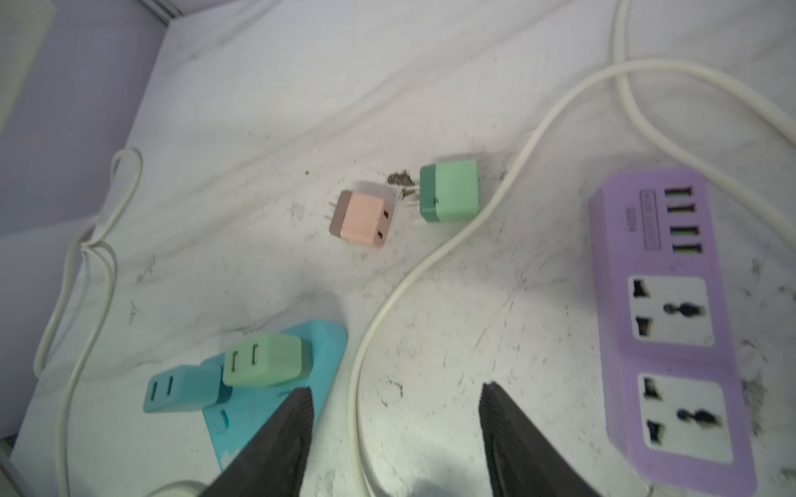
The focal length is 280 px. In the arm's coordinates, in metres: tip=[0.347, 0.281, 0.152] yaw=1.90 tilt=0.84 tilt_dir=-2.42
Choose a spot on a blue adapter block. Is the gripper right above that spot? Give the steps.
Blue adapter block: at (180, 390)
Where the gripper would land: (459, 361)
Error right in the picture: about -0.188 m
Error up in the picture: about -0.017 m
Picture right, in the arm's axes = (cos(yaw), sin(yaw)) = (cos(1.90), sin(1.90)) = (-0.323, 0.946)
Picture up, in the arm's axes = (-sin(yaw), cos(yaw)) = (-0.946, -0.323)
Move = error right * picture right + error up * picture up = -0.188 * (-0.323, 0.946) + (-0.017) * (-0.946, -0.323) = (0.077, -0.172) m
Target = tip + move = (0.347, 0.281) + (0.077, -0.172) = (0.424, 0.109) m
Distance to move = sqrt(0.077^2 + (-0.172)^2) = 0.188 m
Lined up (within 0.02 m)? 0.188 >= 0.02, so no
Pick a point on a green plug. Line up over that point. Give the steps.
Green plug: at (449, 180)
Where the gripper would land: (459, 361)
Error right in the picture: about 0.007 m (measured in the arm's xy plane; from this camera angle, the point appears left of the landing spot)
Error up in the picture: about 0.128 m
Picture right, in the arm's axes = (cos(yaw), sin(yaw)) = (cos(1.90), sin(1.90)) = (-0.323, 0.946)
Picture up, in the arm's axes = (-sin(yaw), cos(yaw)) = (-0.946, -0.323)
Move = error right * picture right + error up * picture up = 0.007 * (-0.323, 0.946) + 0.128 * (-0.946, -0.323) = (-0.123, -0.035) m
Target = tip + move = (0.347, 0.281) + (-0.123, -0.035) = (0.224, 0.246) m
Distance to move = sqrt((-0.123)^2 + (-0.035)^2) = 0.128 m
Lined up before moving (within 0.02 m)? 0.128 >= 0.02, so no
